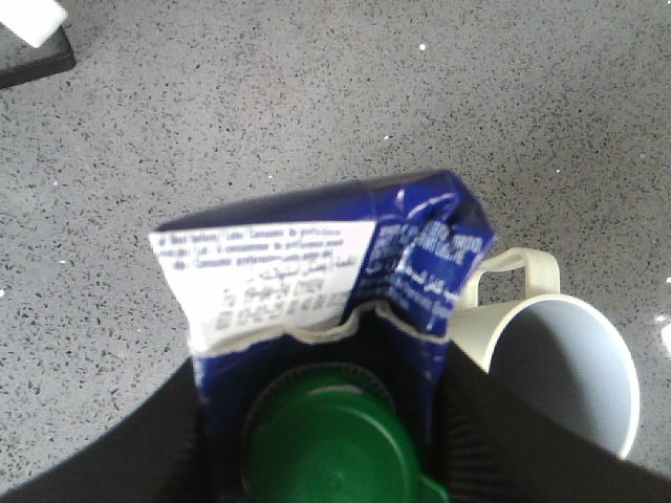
- Please tell me whether point 587,210 or the spot near 316,263 is farther from the camera. Use a full sentence.
- Checking point 587,210 against the spot near 316,263, the farther from the camera turns out to be point 587,210.
- Roughly how far is point 306,226 from the cup near 566,371 in the actual scene in cm? Use a full sentence.
- Going straight from point 306,226 to the cup near 566,371 covers 23.8 centimetres.
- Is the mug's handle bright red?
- No, it's cream-colored.
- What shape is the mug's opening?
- The mug's opening is round.
- Work out how far the spot near 336,441 is from the spot near 316,263. Report lengths in cm. Use a full sentence.
- The actual distance between the spot near 336,441 and the spot near 316,263 is close to 2.8 centimetres.
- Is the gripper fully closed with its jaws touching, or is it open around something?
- Open around something
- Estimate how far from the lens the cup near 566,371 is. Report lengths in cm. Use a full sentence.
- The distance between the lens and the cup near 566,371 is 26.7 centimetres.
